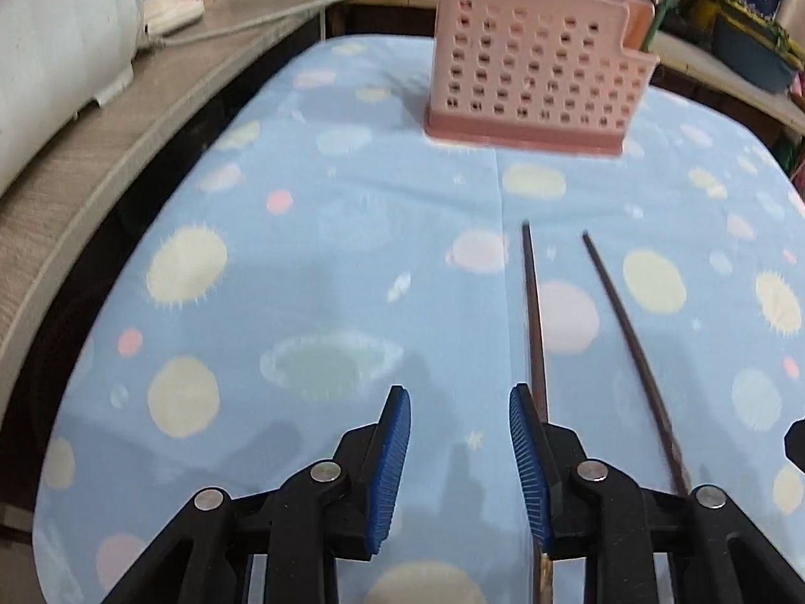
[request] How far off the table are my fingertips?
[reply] 6.2 cm.
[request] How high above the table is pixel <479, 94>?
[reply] 4.3 cm.
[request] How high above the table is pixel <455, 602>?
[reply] 0.0 cm.
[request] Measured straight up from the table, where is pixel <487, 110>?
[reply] 3.0 cm.
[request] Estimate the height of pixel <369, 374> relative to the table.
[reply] 0.0 cm.
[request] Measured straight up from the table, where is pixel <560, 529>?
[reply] 11.2 cm.
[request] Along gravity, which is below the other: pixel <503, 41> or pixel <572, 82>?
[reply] Pixel <572, 82>.
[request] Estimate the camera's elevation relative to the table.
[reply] 18.8 cm.
